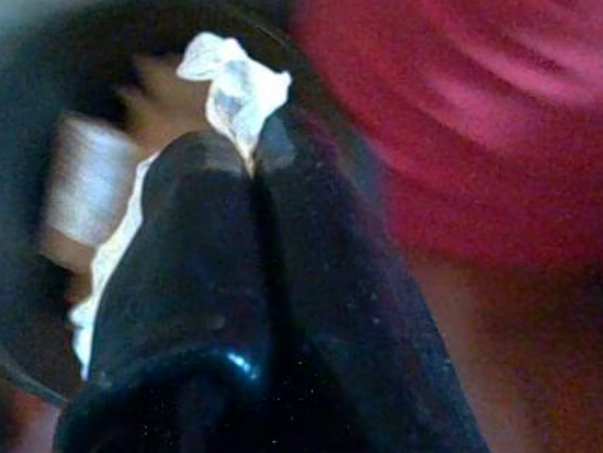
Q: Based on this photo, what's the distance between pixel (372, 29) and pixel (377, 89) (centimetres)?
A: about 3.6 cm
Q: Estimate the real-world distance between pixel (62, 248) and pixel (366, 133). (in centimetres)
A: about 27.7 cm
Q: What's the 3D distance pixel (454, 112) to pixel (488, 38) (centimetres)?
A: about 5.5 cm
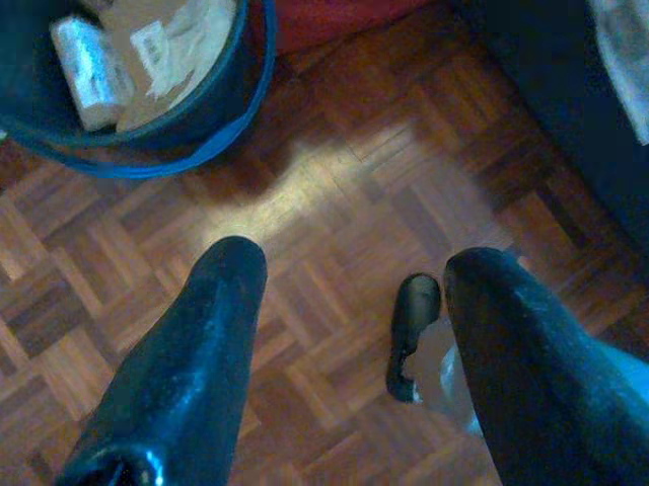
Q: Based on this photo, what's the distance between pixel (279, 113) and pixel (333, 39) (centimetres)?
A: about 13.8 cm
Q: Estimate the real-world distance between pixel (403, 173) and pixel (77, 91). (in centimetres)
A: about 44.4 cm
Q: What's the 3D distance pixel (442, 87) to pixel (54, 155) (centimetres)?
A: about 53.6 cm
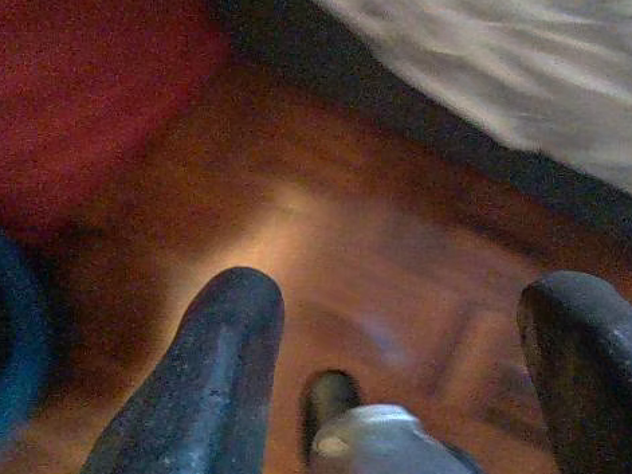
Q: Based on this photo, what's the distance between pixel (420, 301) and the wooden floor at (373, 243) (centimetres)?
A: about 8.9 cm
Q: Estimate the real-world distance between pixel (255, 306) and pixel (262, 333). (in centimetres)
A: about 0.5 cm
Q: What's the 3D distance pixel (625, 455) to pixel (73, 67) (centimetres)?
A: about 49.2 cm
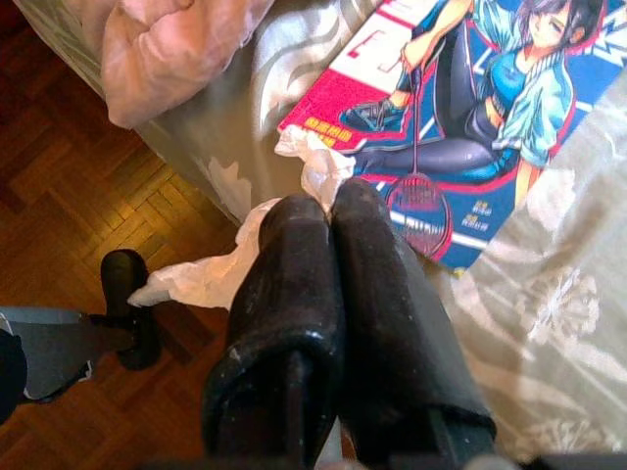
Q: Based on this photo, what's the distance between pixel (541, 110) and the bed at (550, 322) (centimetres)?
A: about 14.0 cm
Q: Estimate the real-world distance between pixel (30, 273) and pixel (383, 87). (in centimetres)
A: about 74.2 cm
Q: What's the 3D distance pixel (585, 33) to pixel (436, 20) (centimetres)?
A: about 9.6 cm
